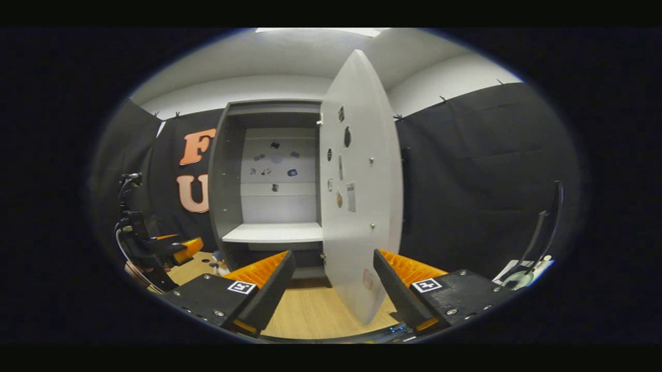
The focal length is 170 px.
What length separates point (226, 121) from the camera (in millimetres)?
519

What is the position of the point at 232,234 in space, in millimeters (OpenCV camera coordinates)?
(-416, 211, 579)

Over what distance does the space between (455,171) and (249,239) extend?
123.4 centimetres

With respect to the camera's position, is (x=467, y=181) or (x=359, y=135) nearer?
(x=359, y=135)

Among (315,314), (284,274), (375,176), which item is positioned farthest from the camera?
(315,314)

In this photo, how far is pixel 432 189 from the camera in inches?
41.01

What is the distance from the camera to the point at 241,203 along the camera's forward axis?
0.80 metres

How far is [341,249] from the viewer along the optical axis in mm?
338

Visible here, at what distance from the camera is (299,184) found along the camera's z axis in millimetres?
885

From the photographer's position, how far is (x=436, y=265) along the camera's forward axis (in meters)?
0.92

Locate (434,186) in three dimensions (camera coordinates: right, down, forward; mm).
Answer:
(742, -31, 1024)

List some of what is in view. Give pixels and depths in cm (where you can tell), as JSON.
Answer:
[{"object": "door", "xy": [359, 206], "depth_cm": 23.2}, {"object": "small plush", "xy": [220, 261]}]

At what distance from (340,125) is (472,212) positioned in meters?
1.00

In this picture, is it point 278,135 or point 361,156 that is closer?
point 361,156

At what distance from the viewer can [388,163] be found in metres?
0.16

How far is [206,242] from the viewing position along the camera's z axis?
0.90 meters

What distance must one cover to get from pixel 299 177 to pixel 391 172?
772mm
